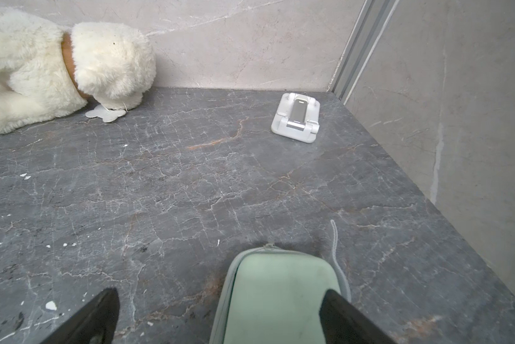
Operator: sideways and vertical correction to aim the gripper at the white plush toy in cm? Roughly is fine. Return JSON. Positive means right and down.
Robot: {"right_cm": -23, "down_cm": -8}
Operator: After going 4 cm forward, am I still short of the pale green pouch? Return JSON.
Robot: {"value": false}
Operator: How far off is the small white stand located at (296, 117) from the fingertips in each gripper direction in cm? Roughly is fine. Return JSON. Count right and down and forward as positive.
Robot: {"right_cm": 10, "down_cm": -2, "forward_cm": 27}
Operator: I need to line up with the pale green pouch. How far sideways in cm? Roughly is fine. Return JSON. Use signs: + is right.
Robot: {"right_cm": 3}
